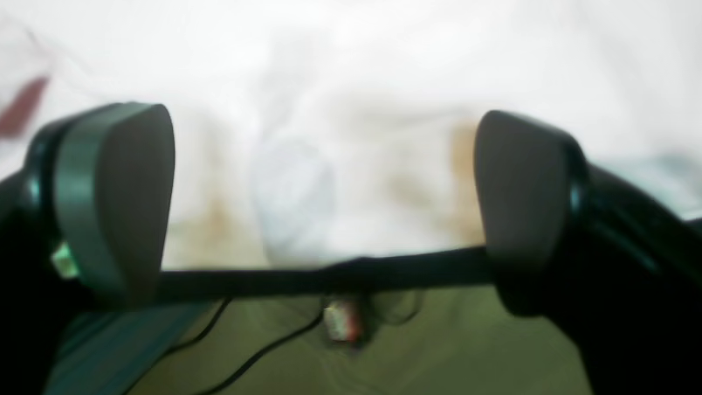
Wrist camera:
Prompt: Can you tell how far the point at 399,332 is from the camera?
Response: approximately 41.1 inches

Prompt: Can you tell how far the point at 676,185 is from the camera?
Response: approximately 6.4 inches

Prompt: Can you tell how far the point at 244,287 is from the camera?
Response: approximately 8.1 inches

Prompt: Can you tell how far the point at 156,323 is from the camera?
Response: approximately 18.1 inches

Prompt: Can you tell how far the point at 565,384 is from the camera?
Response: approximately 38.8 inches

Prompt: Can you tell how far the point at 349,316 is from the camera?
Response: approximately 39.3 inches

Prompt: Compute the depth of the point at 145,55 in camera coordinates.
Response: approximately 7.4 inches

